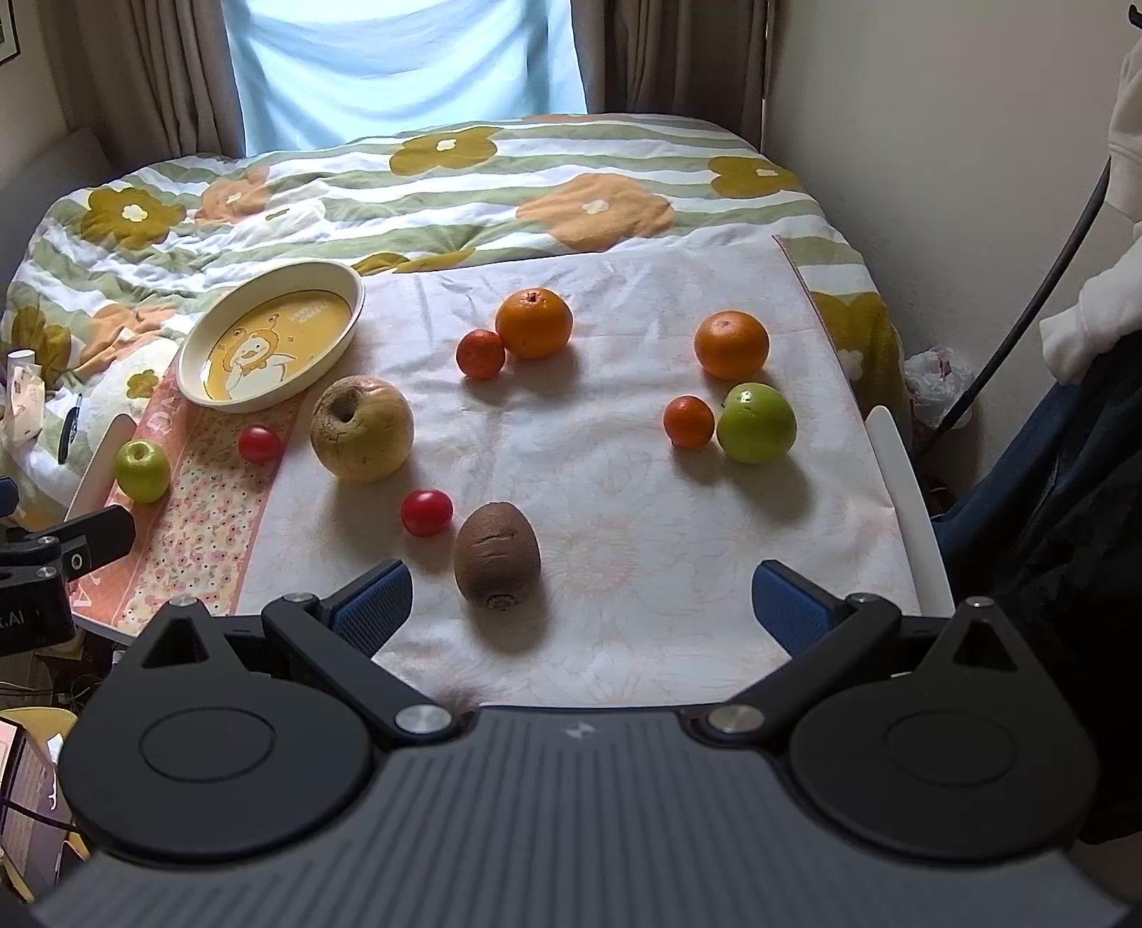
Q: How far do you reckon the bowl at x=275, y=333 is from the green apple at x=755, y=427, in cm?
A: 43.8 cm.
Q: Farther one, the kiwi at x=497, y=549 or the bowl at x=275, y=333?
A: The bowl.
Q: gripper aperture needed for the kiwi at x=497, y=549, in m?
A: 0.049 m.
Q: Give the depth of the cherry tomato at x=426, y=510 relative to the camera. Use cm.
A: 31.7 cm.
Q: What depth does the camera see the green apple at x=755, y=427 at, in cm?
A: 33.3 cm.
